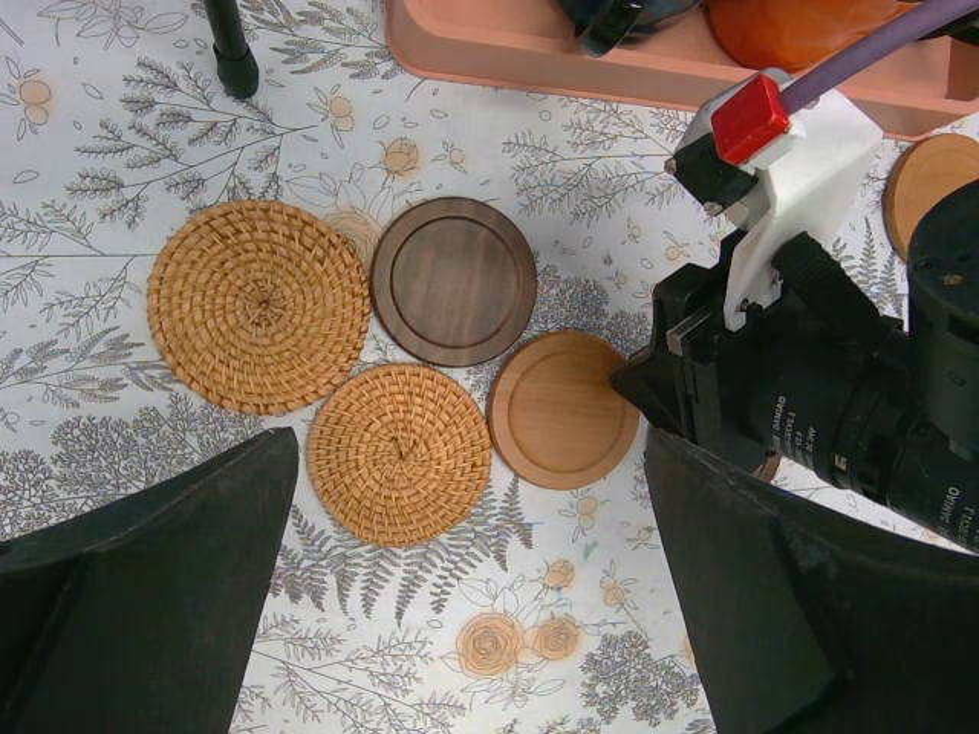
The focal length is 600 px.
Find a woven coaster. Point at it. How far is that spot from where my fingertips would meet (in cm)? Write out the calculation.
Where the fingertips would meet: pixel (472, 445), depth ≈ 14.9 cm
Woven coaster: pixel (260, 302), depth ≈ 30.0 cm
Forward = object depth - fingertip depth = 30.0 - 14.9 = 15.1 cm
Right of the fingertips ≈ -10.7 cm
Down from the fingertips ≈ -5.3 cm
Distance = sqrt(forward^2 + right^2 + down^2) = sqrt(15.1^2 + (-10.7)^2 + (-5.3)^2) = 19.3 cm
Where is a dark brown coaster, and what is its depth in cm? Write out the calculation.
Pixel: (453, 282)
Edges: (454, 198), (454, 366)
Span in pixels = 366 - 198 = 168 px
Actual span ≈ 8.9 cm
Depth = focal length * actual span / span in pixels = 600 * 8.9 / 168 = 31.8 cm
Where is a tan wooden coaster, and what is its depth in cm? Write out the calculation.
Pixel: (562, 428)
Edges: (541, 338), (583, 485)
Span in pixels = sqrt((583 - 541)^2 + (485 - 338)^2) = 153 px
Actual span ≈ 8.8 cm
Depth = focal length * actual span / span in pixels = 600 * 8.8 / 153 = 34.5 cm
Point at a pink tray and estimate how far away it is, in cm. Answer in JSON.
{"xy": [514, 45], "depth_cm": 28.5}
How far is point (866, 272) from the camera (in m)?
0.382
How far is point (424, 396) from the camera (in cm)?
32.1
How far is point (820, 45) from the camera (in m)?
0.296
